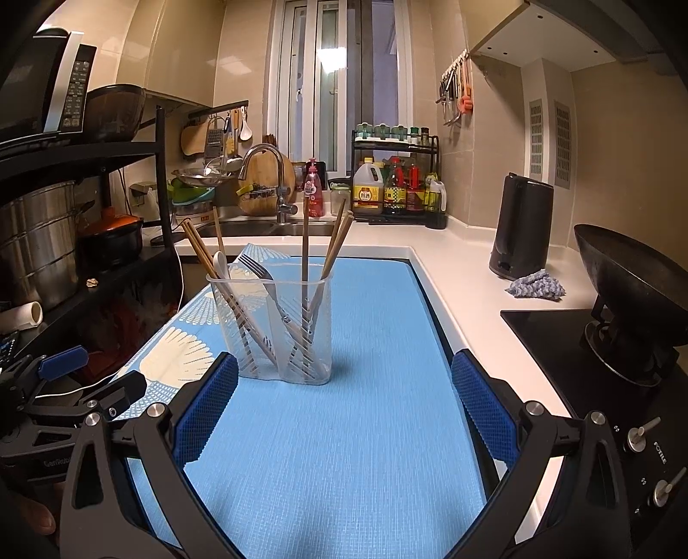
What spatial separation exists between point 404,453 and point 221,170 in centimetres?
139.5

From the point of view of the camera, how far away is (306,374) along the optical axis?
1.094 feet

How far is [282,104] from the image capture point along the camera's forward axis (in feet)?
3.946

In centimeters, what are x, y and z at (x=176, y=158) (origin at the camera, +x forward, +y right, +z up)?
(115.8, -95.0, 69.8)

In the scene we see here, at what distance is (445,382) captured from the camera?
33.1 cm

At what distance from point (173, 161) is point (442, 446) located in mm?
1639

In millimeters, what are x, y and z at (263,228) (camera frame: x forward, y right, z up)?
(1166, -370, 244)

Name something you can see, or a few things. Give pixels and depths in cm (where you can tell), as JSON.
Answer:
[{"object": "grey cloth", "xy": [535, 286], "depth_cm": 45.2}, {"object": "black kettle", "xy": [520, 230], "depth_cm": 48.4}, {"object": "fork", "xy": [254, 265]}, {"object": "wok", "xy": [632, 284]}, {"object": "white spoon", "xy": [220, 263], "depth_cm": 29.6}, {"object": "tap", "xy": [281, 180], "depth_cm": 112.9}]

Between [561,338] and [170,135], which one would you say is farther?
[170,135]

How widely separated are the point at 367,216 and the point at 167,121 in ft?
3.948

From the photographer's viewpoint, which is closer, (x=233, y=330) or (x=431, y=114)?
(x=233, y=330)

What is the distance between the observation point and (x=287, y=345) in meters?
0.319

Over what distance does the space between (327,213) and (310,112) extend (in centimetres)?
58.6

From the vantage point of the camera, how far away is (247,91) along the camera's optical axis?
3.517 feet

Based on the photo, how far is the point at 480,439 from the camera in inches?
9.09

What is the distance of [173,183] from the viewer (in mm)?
1048

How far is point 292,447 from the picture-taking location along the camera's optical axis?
24.2 centimetres

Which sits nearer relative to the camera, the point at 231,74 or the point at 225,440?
the point at 225,440
